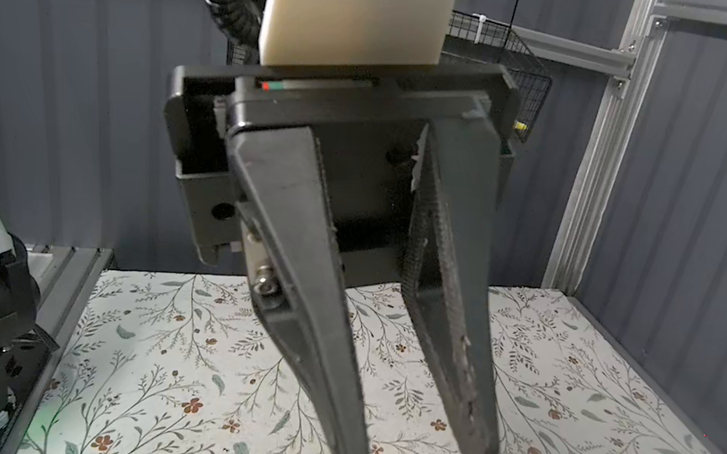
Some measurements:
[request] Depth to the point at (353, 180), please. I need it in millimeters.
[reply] 156 millimeters
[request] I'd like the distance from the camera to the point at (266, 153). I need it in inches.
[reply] 5.1 inches
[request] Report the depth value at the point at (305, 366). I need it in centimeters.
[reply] 14.2 centimeters
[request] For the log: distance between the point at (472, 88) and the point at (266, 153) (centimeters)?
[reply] 6.9 centimeters
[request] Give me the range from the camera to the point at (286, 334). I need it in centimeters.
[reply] 15.2 centimeters
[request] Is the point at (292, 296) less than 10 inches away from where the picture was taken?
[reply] Yes
